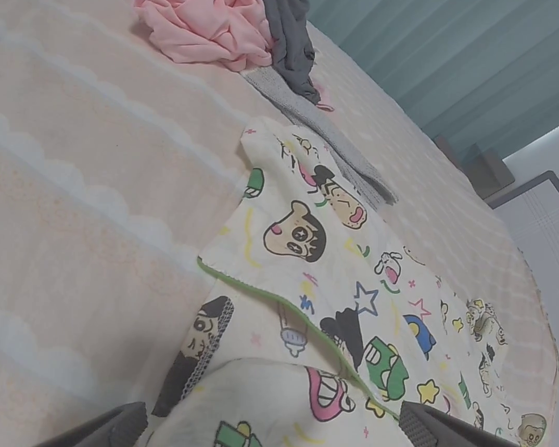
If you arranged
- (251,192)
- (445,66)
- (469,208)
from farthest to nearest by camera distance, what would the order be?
(445,66) > (469,208) > (251,192)

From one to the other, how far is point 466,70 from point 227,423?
5.348 feet

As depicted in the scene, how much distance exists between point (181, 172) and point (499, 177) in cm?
173.2

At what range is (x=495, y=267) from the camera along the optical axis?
64.7 centimetres

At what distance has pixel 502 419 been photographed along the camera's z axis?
24.5 cm

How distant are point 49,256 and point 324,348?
161 millimetres

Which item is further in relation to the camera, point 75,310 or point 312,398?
point 312,398

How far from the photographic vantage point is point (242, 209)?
0.167 meters

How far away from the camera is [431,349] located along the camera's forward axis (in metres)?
0.210

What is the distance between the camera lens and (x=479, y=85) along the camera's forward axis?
1146 mm

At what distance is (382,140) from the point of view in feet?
1.741

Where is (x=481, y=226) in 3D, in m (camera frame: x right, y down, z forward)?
(0.640, -0.015, 0.747)

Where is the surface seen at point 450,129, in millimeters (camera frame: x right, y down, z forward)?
(994, -583, 1428)

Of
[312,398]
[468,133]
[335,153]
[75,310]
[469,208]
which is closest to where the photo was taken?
[75,310]

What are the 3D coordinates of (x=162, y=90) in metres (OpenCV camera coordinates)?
(-0.092, -0.110, 0.202)

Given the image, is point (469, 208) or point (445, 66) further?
point (445, 66)

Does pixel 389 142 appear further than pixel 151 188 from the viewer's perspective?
Yes

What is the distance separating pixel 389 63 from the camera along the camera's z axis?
1198mm

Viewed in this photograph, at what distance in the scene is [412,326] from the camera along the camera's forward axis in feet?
0.699

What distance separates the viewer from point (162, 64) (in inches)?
8.79

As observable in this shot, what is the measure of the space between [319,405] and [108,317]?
0.120 m

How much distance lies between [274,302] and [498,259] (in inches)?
33.15

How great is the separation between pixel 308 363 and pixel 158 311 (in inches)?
3.69
